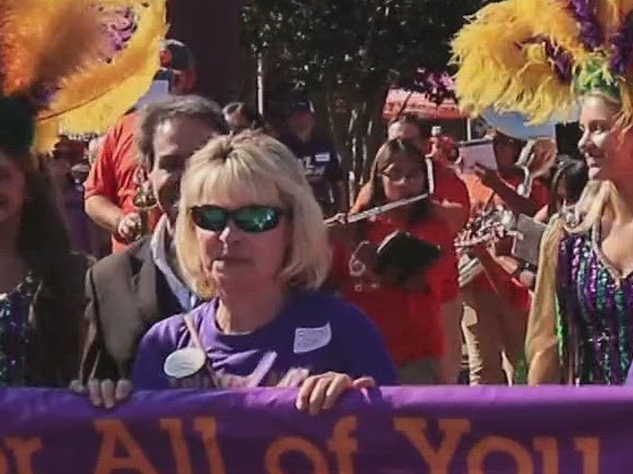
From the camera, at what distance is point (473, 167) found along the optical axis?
8004 mm

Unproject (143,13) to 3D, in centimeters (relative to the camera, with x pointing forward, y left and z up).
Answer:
(496, 44, 57)

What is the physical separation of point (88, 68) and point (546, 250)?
3.88 ft

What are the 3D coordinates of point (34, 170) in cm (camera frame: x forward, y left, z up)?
(431, 62, 15)

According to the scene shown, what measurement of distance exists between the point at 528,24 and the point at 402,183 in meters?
2.91

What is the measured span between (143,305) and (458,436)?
3.80 feet

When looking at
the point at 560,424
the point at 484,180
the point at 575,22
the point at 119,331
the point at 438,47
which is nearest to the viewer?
the point at 560,424

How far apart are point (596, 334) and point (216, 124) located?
1368mm

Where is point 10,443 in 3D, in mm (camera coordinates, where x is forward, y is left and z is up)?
(3385, 528, -358)

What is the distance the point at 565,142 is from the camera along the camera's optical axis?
10.8 metres

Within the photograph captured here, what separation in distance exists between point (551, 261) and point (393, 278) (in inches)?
128

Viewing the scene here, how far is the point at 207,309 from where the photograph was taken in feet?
11.8

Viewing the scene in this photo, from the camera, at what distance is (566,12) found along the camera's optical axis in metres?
4.87

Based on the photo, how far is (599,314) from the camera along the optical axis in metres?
4.16

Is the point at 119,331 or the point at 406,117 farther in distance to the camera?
the point at 406,117

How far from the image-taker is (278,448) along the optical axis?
3204 mm

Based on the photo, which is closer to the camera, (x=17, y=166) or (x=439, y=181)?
(x=17, y=166)

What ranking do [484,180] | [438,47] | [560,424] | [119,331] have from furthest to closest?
[438,47] > [484,180] > [119,331] > [560,424]

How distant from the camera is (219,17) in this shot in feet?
29.4

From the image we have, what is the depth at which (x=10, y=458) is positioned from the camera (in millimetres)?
3386

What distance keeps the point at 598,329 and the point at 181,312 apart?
93 centimetres

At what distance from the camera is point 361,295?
7713 mm

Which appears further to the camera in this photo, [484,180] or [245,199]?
[484,180]
